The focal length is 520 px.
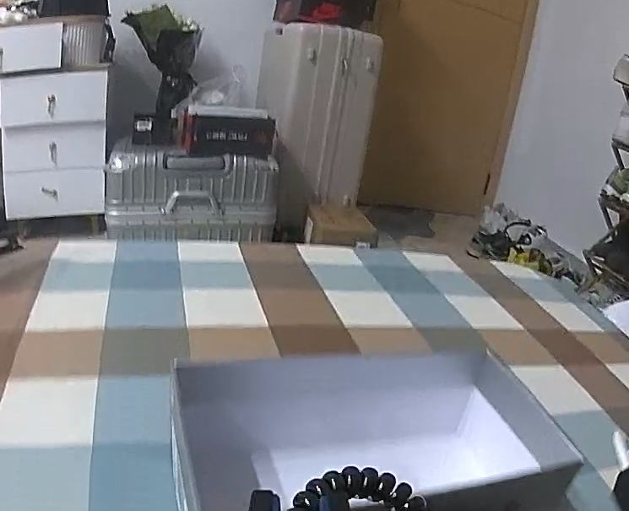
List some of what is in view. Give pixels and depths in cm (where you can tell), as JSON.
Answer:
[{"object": "black spiral bracelet", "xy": [382, 509]}, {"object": "open grey box", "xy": [340, 368], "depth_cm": 26.3}, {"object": "checked bedcover", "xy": [146, 345], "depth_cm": 35.5}]

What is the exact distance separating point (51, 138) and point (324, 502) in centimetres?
160.7

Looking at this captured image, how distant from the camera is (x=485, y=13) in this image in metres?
2.10

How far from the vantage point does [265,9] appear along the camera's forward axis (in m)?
1.83

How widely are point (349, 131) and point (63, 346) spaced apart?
4.677 feet

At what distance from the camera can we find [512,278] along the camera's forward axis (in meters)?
0.61

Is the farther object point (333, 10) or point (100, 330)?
point (333, 10)

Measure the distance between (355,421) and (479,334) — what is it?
0.22 metres

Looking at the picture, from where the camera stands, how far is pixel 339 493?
110 mm

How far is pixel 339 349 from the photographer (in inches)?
15.33

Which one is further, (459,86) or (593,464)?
(459,86)

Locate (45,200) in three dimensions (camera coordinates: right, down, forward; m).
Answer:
(-0.843, -0.213, 1.498)

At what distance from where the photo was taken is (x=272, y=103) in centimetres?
172.6

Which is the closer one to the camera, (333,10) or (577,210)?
(333,10)

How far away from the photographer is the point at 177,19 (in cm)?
157.2

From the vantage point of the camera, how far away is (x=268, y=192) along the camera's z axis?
57.24 inches

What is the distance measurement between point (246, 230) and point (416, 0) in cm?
132.0

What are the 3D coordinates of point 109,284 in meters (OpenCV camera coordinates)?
(-0.179, 0.020, 0.431)
